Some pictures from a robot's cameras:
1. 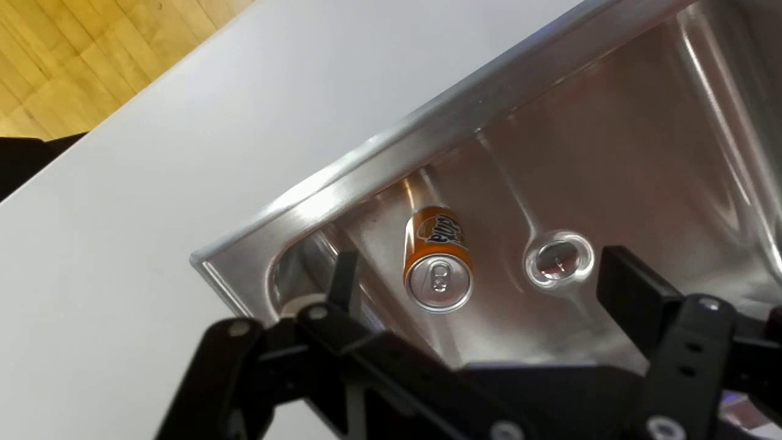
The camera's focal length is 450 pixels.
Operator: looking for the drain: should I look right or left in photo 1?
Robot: right
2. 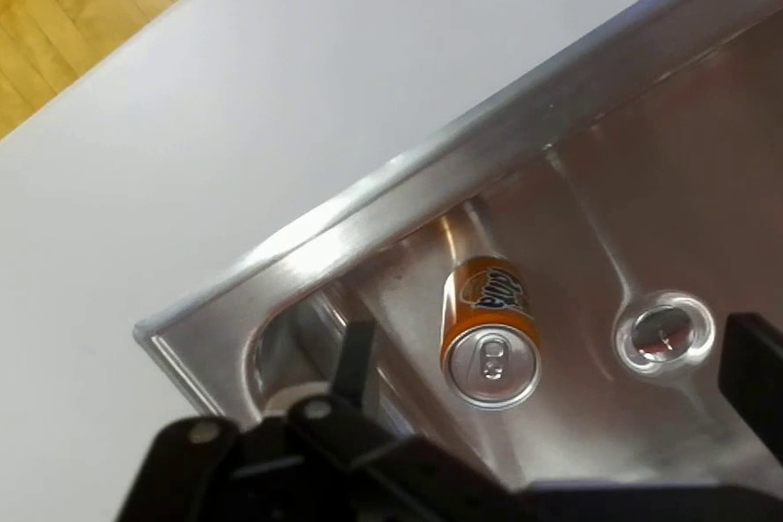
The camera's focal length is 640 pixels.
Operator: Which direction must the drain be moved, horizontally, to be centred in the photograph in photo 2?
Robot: left
